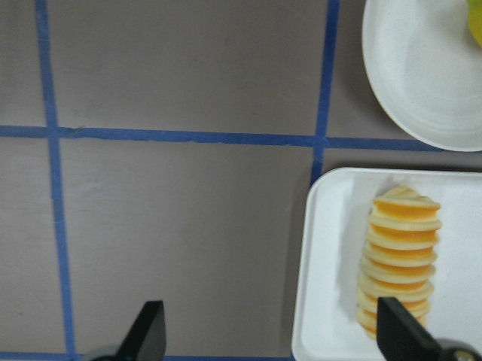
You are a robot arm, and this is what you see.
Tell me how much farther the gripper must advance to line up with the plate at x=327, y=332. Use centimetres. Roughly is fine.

19

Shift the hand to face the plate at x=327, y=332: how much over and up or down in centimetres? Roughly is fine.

7 to the right, then 12 down

